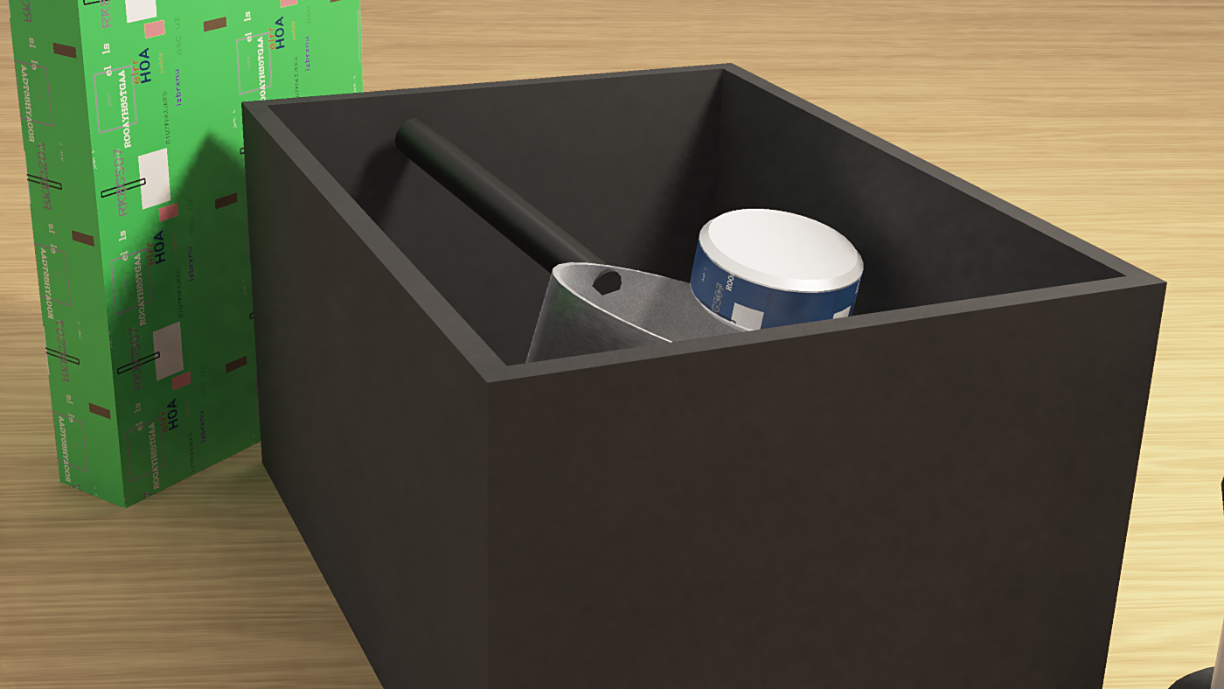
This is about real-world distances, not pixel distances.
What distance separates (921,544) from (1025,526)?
5.2 cm

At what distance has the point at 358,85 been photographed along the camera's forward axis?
105.8 centimetres

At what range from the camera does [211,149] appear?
967 millimetres

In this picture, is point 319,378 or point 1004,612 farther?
point 319,378

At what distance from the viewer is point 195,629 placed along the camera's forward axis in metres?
0.864

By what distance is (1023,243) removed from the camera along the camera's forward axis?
2.605ft

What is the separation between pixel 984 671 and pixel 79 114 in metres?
0.525

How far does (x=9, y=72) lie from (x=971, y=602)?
1.437m

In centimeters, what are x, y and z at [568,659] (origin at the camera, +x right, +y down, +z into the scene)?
(-1.7, 12.2, 67.2)

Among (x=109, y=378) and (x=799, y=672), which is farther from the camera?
(x=109, y=378)

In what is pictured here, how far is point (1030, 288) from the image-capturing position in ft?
2.604

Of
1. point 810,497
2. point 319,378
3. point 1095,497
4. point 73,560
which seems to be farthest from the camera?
point 73,560

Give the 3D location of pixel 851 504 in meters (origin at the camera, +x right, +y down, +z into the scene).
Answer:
(0.096, 0.064, 0.700)

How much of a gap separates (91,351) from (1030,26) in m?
1.561

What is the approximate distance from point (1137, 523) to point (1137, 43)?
1291mm

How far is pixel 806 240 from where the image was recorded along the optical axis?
35.10 inches

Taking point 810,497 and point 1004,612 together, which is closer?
point 810,497

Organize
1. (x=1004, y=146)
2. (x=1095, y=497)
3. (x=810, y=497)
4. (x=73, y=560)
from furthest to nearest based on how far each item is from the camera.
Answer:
1. (x=1004, y=146)
2. (x=73, y=560)
3. (x=1095, y=497)
4. (x=810, y=497)

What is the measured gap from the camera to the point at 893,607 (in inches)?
28.77

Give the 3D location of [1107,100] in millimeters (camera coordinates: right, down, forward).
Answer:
(535, -263, 1878)

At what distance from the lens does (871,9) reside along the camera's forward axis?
2.290 metres

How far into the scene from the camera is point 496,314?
41.25 inches

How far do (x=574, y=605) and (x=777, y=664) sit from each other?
0.338 ft
